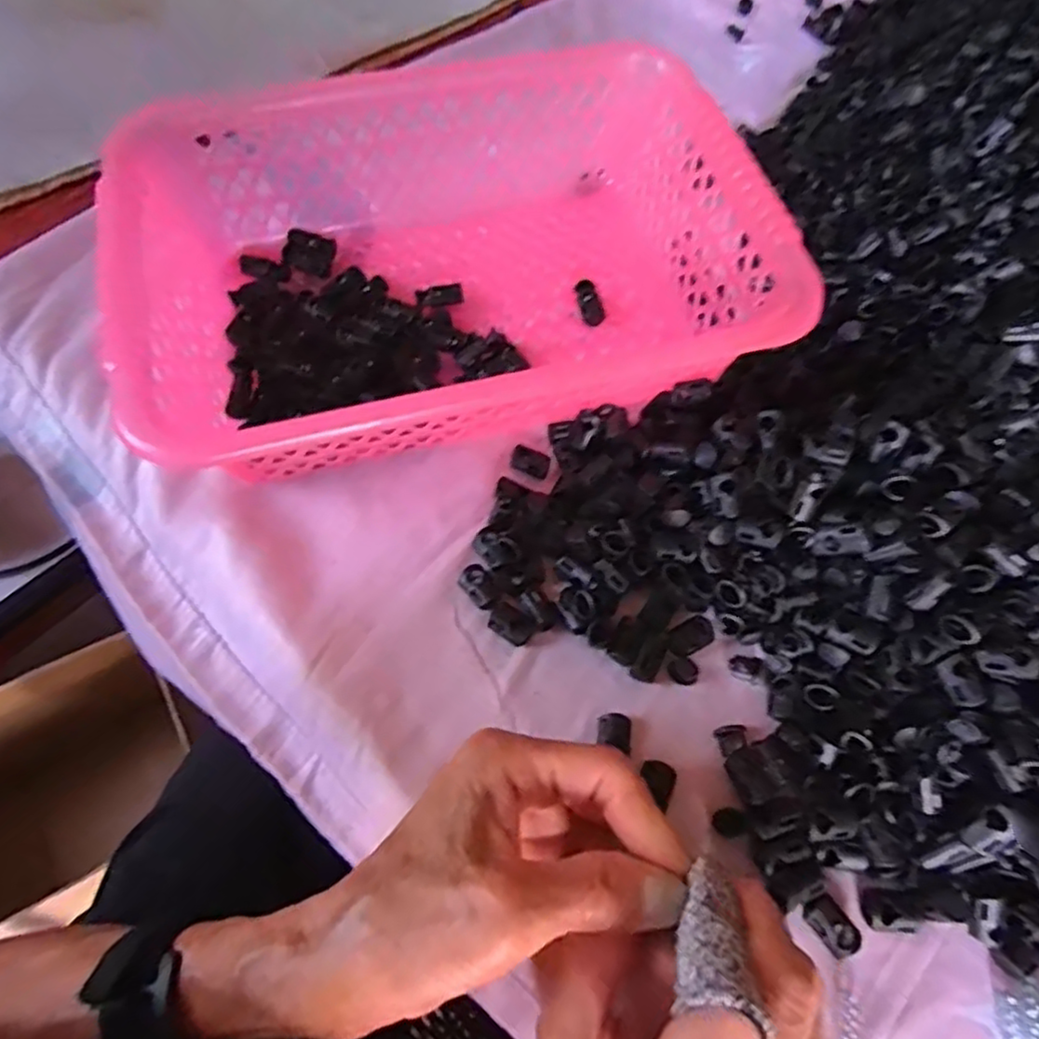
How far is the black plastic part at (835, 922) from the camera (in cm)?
24.8
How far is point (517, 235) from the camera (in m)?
0.30
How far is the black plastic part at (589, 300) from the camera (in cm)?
37.7
